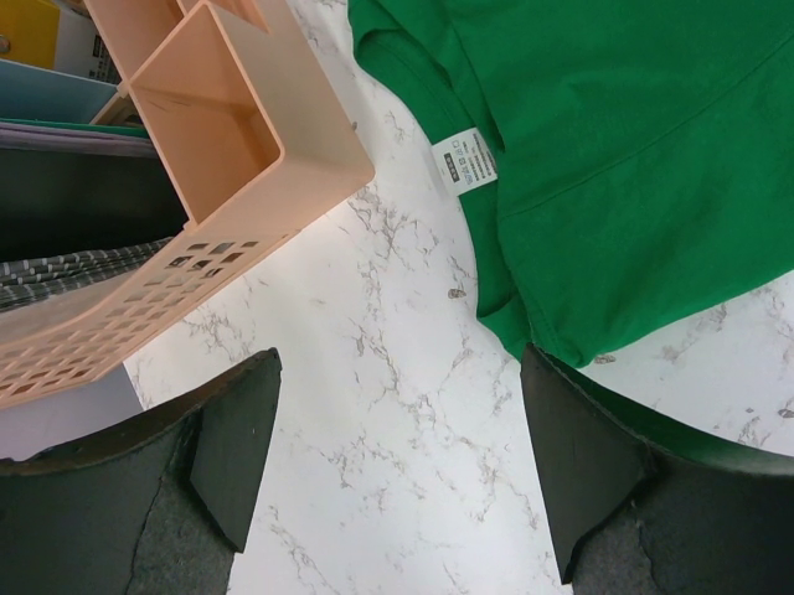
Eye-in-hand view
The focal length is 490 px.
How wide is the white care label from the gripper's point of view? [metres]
I'd estimate 0.027 m.
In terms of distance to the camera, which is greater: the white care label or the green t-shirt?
Farther: the white care label
